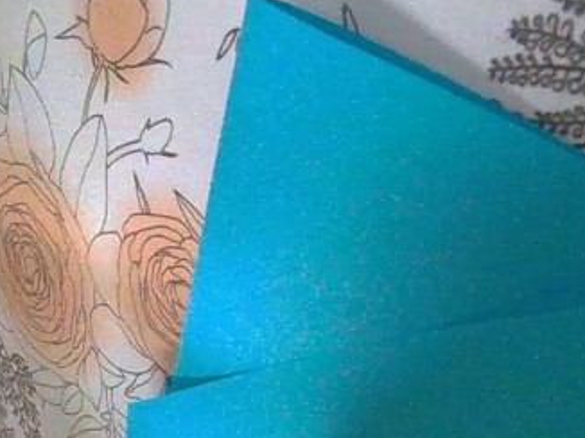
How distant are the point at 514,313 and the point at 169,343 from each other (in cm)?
5.7

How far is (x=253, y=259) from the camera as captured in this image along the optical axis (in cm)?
8.4

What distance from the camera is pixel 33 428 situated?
0.15 m

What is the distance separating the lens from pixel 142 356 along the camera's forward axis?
11.0 centimetres

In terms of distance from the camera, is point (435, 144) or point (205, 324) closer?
point (435, 144)

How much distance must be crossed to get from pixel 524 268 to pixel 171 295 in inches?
2.16

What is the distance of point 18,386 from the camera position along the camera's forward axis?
14.7 centimetres

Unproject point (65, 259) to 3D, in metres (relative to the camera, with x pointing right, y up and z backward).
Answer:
(-0.038, -0.007, -0.120)

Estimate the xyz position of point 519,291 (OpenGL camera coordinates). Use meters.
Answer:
(0.021, -0.007, -0.063)

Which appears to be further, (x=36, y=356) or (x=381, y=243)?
(x=36, y=356)

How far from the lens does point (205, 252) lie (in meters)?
0.09

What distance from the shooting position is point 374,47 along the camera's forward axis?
6.8 centimetres

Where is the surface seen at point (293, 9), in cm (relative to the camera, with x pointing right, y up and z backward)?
(0.0, 2.1, -7.3)

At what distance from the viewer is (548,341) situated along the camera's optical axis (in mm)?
61

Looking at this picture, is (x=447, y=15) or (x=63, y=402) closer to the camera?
(x=447, y=15)

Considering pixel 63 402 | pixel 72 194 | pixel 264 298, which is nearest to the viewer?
pixel 264 298

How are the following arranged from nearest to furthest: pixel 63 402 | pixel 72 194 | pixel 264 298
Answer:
pixel 264 298 → pixel 72 194 → pixel 63 402

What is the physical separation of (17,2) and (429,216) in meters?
0.08

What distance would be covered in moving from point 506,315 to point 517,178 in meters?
0.01

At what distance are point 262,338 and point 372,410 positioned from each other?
17 mm

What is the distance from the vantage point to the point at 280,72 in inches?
2.95

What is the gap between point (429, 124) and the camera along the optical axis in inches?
2.55

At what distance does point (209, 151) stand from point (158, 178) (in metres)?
0.01
